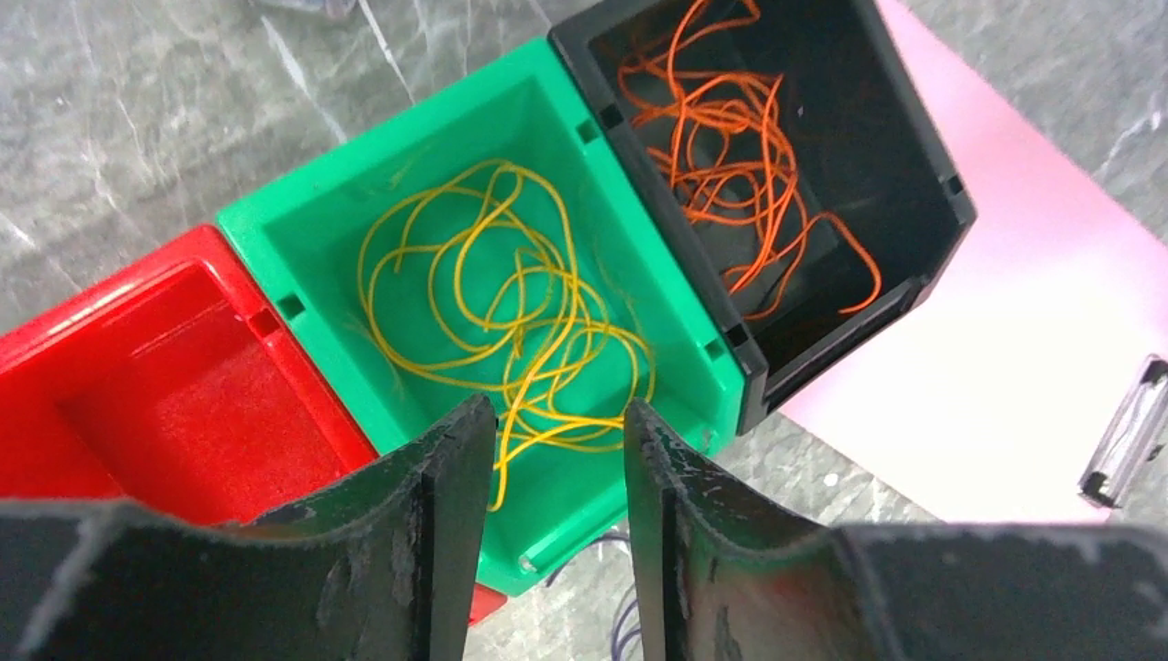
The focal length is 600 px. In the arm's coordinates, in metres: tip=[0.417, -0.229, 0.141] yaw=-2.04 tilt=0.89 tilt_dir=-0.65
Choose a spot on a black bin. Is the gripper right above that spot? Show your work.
Black bin: at (878, 178)
Where the gripper would land: (508, 366)
Offset right in the image ≈ 0.156 m
Offset up in the image ≈ 0.087 m
Image right, in the arm's axes = (cos(yaw), sin(yaw)) = (cos(-2.04), sin(-2.04)) = (-0.452, -0.892)
Image up, in the arm's axes = (-sin(yaw), cos(yaw)) = (0.892, -0.452)
Move = offset right × image right + offset up × image up = 0.156 × (-0.452, -0.892) + 0.087 × (0.892, -0.452) = (0.007, -0.178) m
Goal = tip + move = (0.417, -0.229) + (0.007, -0.178) = (0.424, -0.407) m
Length of the move = √(0.007² + (-0.178)²) = 0.178 m
Lined up (within 0.02 m)? 0.178 ≥ 0.02, so no
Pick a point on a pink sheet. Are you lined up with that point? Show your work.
Pink sheet: at (967, 405)
Where the gripper would land: (508, 366)
Offset right in the image ≈ 0.260 m
Offset up in the image ≈ -0.023 m
Image right, in the arm's axes = (cos(yaw), sin(yaw)) = (cos(-2.04), sin(-2.04)) = (-0.452, -0.892)
Image up, in the arm's axes = (-sin(yaw), cos(yaw)) = (0.892, -0.452)
Move = offset right × image right + offset up × image up = 0.260 × (-0.452, -0.892) + (-0.023) × (0.892, -0.452) = (-0.138, -0.222) m
Goal = tip + move = (0.417, -0.229) + (-0.138, -0.222) = (0.279, -0.451) m
Length of the move = √((-0.138)² + (-0.222)²) = 0.261 m
Lined up (within 0.02 m)? 0.261 ≥ 0.02, so no
